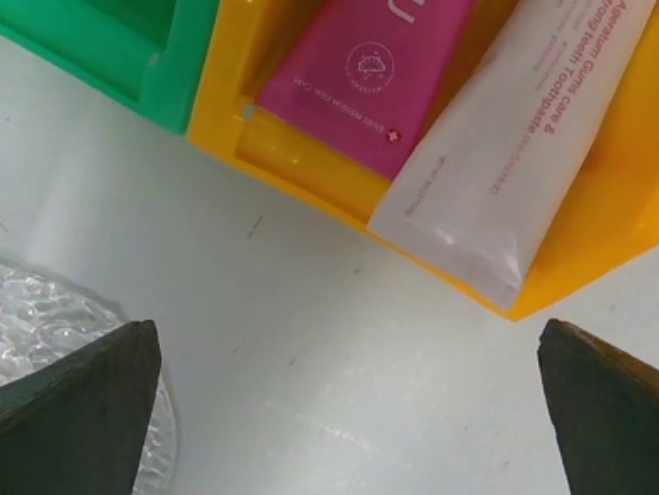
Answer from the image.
Camera-to-white tube seen at (549, 68) range? 18.1 centimeters.
How much farther off is the point at (551, 310) than the yellow bin seen at (619, 189)? 7.0 centimeters.
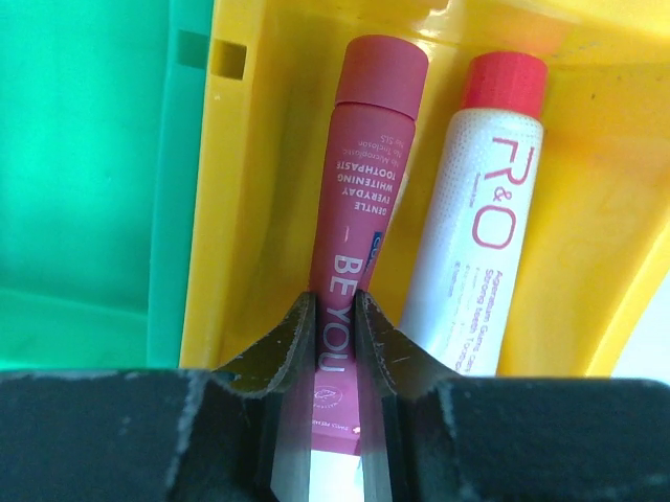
Camera-to-flat magenta-pink toothpaste tube seen at (366, 178) range? 13.0 centimeters.
How much farther off is the point at (623, 274) than the point at (560, 469)? 7.8 centimeters.
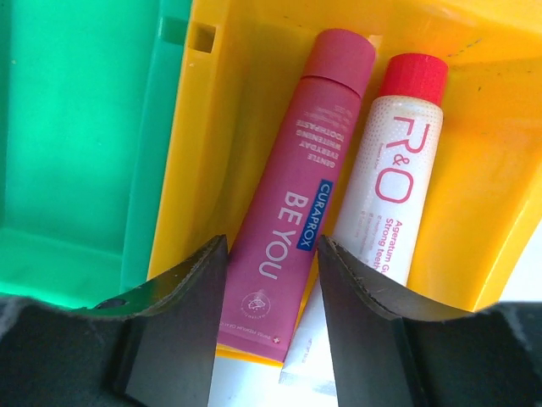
Camera-to-magenta toothpaste seen at (296, 195) range? 14.0 centimeters.
How much farther off is the point at (115, 98) than the point at (395, 166)? 3.6 centimeters.
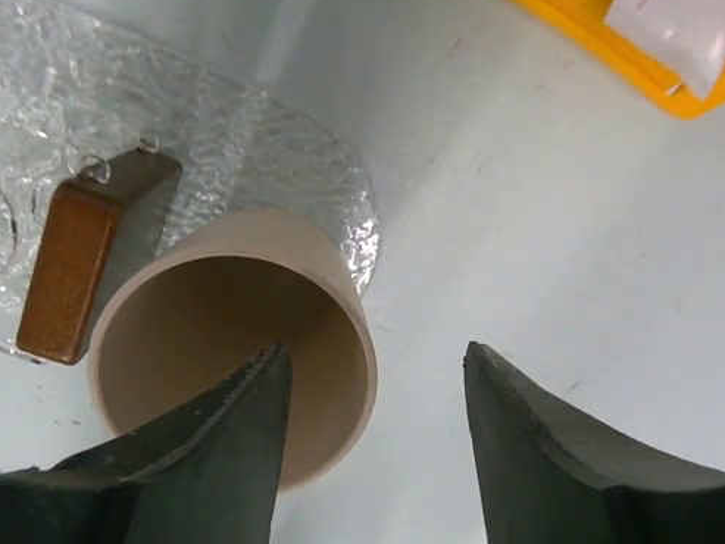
Camera-to-beige round cup seen at (236, 352) range? 22.8 centimeters.
